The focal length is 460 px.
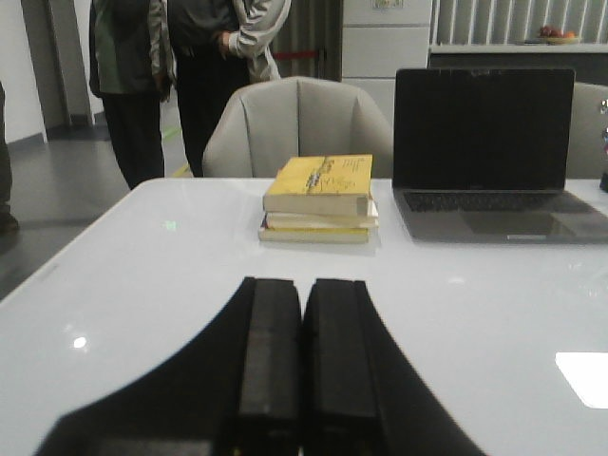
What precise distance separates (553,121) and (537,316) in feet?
1.506

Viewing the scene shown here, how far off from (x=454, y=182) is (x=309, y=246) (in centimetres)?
33.8

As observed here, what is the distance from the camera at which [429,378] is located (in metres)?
0.391

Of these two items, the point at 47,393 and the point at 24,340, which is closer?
the point at 47,393

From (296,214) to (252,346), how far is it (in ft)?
1.829

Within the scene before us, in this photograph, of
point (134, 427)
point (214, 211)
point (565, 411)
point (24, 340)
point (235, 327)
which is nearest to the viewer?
point (134, 427)

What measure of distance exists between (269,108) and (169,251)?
61.6cm

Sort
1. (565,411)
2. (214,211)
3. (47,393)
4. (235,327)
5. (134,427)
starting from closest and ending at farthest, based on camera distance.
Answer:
(134,427) → (235,327) → (565,411) → (47,393) → (214,211)

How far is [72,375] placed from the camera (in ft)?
1.309

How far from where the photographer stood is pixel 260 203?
0.803 meters

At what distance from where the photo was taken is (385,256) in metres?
0.606

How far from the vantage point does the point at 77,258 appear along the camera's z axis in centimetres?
61.4

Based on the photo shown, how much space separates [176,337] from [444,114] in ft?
1.912

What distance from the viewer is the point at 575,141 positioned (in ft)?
3.515

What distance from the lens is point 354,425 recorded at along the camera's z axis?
0.069 m

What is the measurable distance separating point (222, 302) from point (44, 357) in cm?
17.1

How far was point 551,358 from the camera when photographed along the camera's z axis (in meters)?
0.414

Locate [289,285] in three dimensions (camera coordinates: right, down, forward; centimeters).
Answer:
(-0.4, 1.9, 11.3)

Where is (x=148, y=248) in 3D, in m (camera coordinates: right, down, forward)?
(-0.214, 0.057, 0.640)

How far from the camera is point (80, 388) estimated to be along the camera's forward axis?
385 mm

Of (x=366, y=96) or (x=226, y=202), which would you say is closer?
(x=226, y=202)

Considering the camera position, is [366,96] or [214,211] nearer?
[214,211]

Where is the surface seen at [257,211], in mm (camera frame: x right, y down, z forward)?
(-78, 7, 769)
